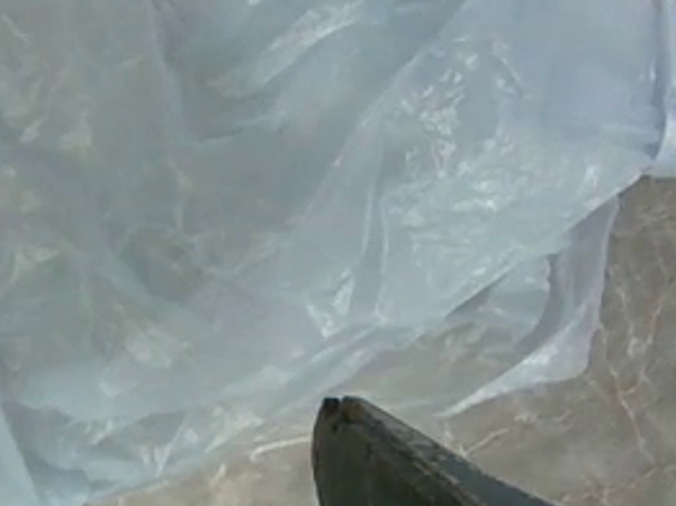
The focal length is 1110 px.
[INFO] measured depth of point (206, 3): 7.7 in.
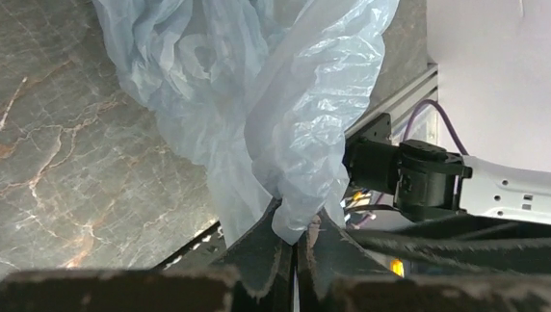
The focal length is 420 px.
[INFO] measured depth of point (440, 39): 27.6 in.
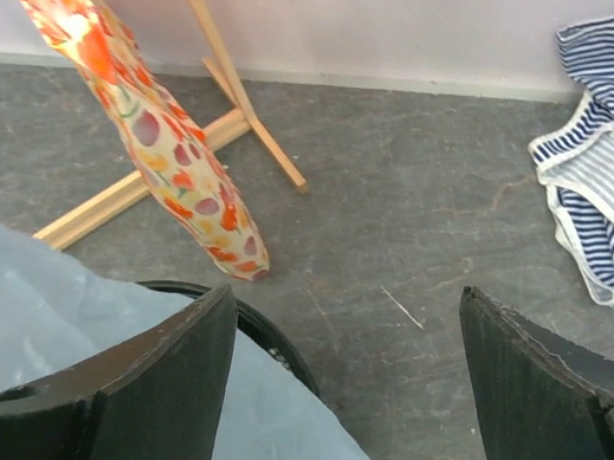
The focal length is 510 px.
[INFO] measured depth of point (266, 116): 29.0 in.
